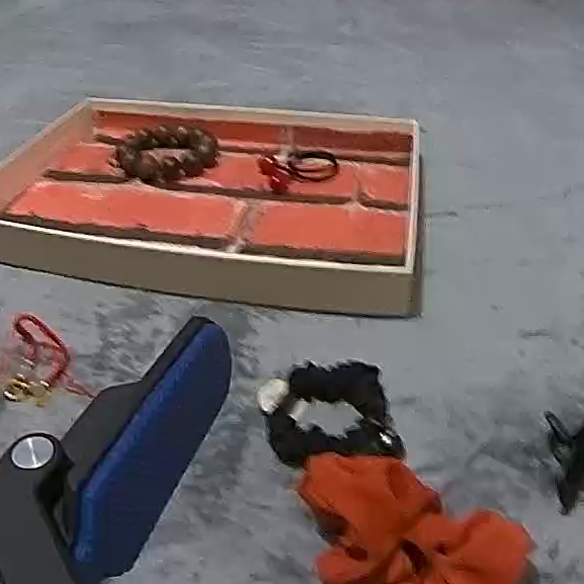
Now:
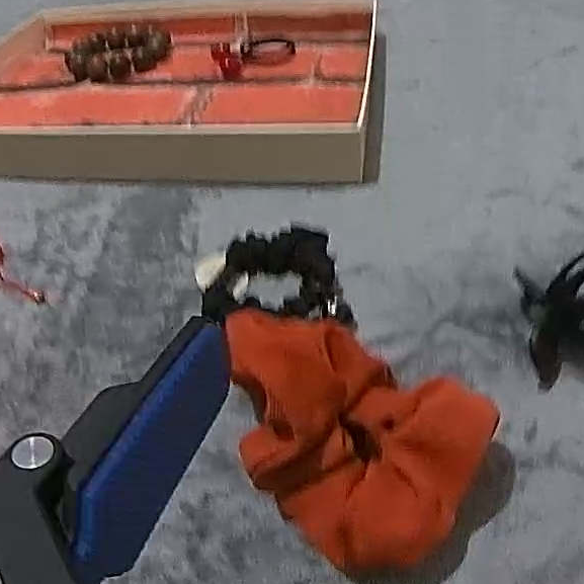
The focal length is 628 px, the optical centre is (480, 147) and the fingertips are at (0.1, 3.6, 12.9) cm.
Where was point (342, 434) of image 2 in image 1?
[403, 556]
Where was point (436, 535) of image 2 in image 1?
out of view
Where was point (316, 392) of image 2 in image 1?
[387, 525]
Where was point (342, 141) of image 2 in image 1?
[390, 279]
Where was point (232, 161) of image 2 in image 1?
[286, 287]
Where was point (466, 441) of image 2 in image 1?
[506, 565]
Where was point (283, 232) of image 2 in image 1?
[340, 364]
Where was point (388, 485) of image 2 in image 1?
out of view
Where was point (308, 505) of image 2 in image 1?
out of view
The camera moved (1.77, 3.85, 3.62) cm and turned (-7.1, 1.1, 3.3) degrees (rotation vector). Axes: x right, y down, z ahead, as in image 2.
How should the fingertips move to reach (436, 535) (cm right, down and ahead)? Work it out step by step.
Same point in image 1: out of view, so can't triangulate
Depth ≈ 14.9 cm
Right of the camera ≈ -1.2 cm
Down from the camera ≈ 10.7 cm
From the fingertips = (right, down, depth) − fingertips = (-1.2, 10.7, 14.9) − (0.1, 3.6, 12.9) = (-1.3, 7.1, 2.0) cm
Between the fingers? no
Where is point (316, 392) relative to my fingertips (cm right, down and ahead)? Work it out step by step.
Same point in image 1: (387, 525)
Lens distortion: significant, but it mostly cancels in the depth
Without the rotation = (387, 525) rotated by (7.1, -1.1, -3.3) degrees = (399, 431)
Disparity in x = 399 − 316 = 83 px
Pixels from centre = 399 − 480 = -81 px
Depth = (focal length × move right − pixels from centre × move ahead) / disparity = (628 × 1.77 − (-81) × 3.62) / 83 = (1111.56 − (-293.22)) / 83 = 1404.78 / 83 = 16.9 cm
Right of the camera ≈ -4.8 cm
Down from the camera ≈ 7.2 cm
From the fingertips = (right, down, depth) − fingertips = (-4.8, 7.2, 16.9) − (0.1, 3.6, 12.9) = (-4.9, 3.6, 4.0) cm
Between the fingers? no
